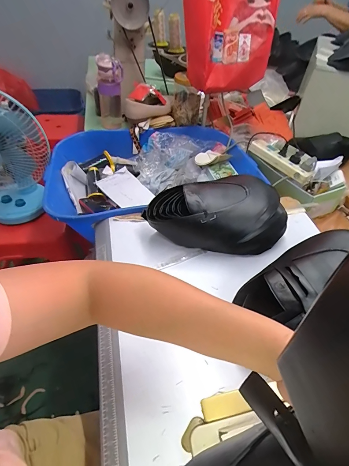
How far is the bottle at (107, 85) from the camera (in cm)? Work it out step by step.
Endpoints: (108, 54), (112, 117)
Physical size ≈ 21.7 cm
Size in the image = √((112 - 108)² + (117 - 54)²) = 63 px
Focal length ≈ 280 px
Distance from the camera = focal length · physical size / size in the image = 280 · 21.7 / 63 = 96.4 cm
